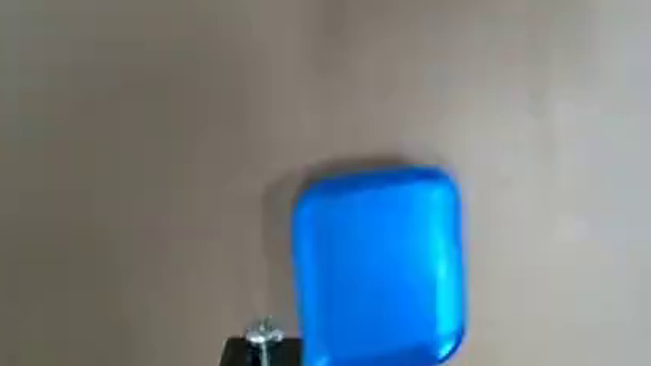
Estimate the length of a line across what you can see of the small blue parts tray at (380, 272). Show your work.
True size ≈ 8.8 cm
Edge pixels: (292, 281), (466, 269)
Apparent size = √((466 - 292)² + (281 - 269)²) = 174 px
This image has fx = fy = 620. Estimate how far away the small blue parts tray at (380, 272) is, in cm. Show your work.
Depth = focal length · true size / apparent size = 620 · 8.8 / 174 = 31.4 cm
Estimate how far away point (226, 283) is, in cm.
28.8
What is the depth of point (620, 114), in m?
0.33
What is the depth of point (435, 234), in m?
0.29
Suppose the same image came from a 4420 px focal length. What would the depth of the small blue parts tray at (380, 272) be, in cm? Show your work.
Depth = focal length · true size / apparent size = 4420 · 8.8 / 174 = 223.5 cm
